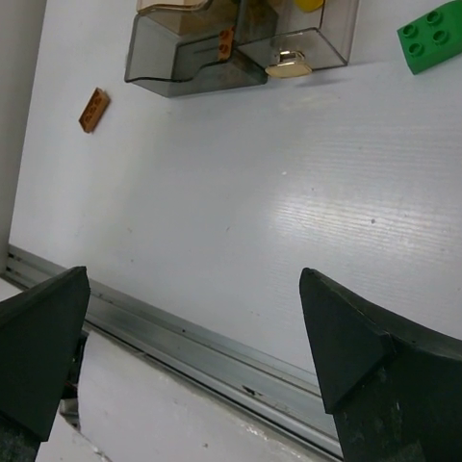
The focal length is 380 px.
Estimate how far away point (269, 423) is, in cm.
35.5
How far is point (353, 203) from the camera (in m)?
0.311
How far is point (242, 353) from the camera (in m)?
0.375
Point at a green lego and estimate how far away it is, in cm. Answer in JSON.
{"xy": [440, 36], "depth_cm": 26.3}
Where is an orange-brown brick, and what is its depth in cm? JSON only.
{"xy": [93, 108], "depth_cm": 57.4}
